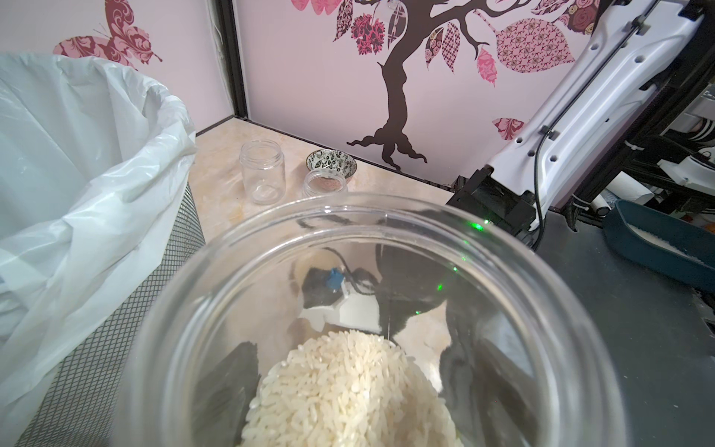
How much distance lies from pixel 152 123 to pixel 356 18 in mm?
570

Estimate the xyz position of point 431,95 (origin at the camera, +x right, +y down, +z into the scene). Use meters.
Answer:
(0.191, -0.298, 0.662)

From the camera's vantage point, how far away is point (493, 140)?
68.3cm

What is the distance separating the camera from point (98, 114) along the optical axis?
225mm

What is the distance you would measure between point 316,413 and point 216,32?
3.003ft

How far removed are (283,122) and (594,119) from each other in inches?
31.28

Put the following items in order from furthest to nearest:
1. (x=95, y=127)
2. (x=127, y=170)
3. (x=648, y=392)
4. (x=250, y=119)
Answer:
(x=250, y=119) > (x=648, y=392) > (x=95, y=127) > (x=127, y=170)

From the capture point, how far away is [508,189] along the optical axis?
25.2 centimetres

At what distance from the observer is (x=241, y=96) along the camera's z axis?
2.674ft

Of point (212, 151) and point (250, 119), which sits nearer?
point (212, 151)

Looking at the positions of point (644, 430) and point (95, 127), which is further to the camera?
point (644, 430)

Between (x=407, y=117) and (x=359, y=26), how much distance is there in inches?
9.56

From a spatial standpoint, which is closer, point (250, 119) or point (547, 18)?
point (547, 18)

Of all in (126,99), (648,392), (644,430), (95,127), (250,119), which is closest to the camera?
(126,99)

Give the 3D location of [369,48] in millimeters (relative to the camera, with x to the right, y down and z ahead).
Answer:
(23, -398, 637)

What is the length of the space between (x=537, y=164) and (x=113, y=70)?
0.384 meters

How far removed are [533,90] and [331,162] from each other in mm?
515

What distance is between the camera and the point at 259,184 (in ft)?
1.620

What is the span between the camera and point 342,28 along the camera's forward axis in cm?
62.4

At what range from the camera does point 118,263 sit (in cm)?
11.3

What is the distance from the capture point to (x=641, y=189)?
0.781 meters

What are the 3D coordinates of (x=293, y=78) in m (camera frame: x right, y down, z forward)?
(-0.197, -0.378, 0.733)

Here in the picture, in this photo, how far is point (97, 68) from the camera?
0.212m
